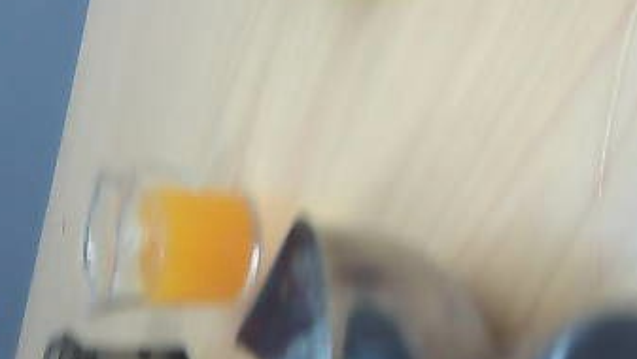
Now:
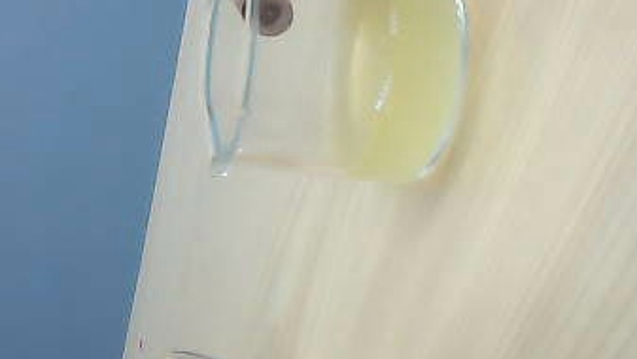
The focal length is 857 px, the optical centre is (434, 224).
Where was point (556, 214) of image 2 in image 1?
out of view
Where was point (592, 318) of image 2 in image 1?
[493, 46]
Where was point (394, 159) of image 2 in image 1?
out of view
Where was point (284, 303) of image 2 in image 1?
[232, 128]
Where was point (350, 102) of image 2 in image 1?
out of view
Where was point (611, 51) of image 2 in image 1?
out of view
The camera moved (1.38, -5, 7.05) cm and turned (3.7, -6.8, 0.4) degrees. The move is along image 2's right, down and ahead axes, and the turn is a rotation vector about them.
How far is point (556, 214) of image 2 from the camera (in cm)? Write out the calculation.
In image 1: out of view, so can't triangulate
Depth ≈ 17.0 cm
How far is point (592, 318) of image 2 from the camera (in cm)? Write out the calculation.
In image 1: (493, 46)
Lens distortion: small
With the camera's turn undone = (493, 46) rotated by (-3.7, 6.8, -0.4) degrees = (594, 100)
Parallax in y = 100 - 318 = -218 px
Pixels from centre = 100 - 224 = -124 px
Depth = (focal length · move down - pixels from centre · move ahead) / parallax = (857 · (-5) - (-124) · 7.05) / (-218) = (-4285 - (-874.2)) / (-218) = -3410.8 / (-218) = 15.6 cm
